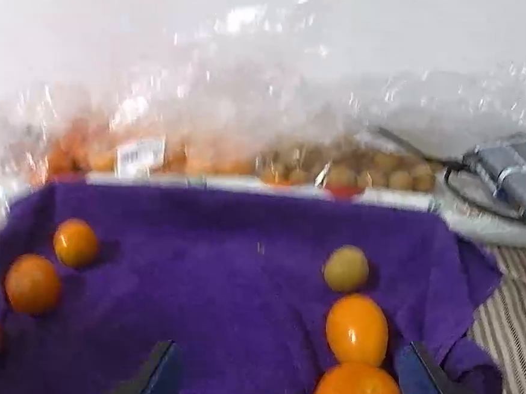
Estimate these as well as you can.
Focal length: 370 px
[request] If this photo were printed on thin paper, held up to a light and viewed from the back, on which side would the small greenish-yellow fruit at (x=345, y=267) be: left or right?
[reply] Left.
[request] To get the small greenish-yellow fruit at (x=345, y=267) out of the picture by the shortest sideways route, do I slide it left or right?
[reply] Right.
